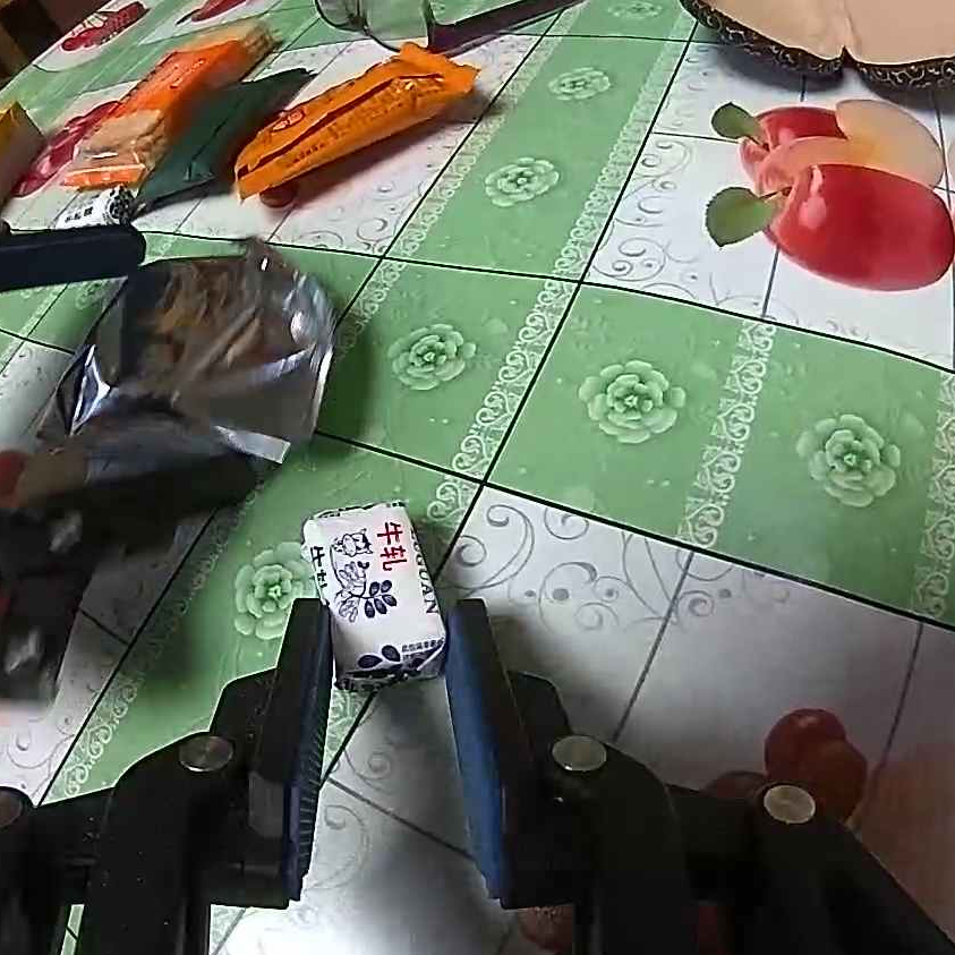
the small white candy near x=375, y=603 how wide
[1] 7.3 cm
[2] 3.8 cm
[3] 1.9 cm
[3]

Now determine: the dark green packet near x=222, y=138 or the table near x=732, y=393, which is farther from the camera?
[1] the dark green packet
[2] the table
[1]

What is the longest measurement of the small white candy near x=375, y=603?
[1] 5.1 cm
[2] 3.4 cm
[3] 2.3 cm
[2]

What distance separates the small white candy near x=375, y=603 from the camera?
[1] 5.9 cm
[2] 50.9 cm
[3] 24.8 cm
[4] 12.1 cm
[4]

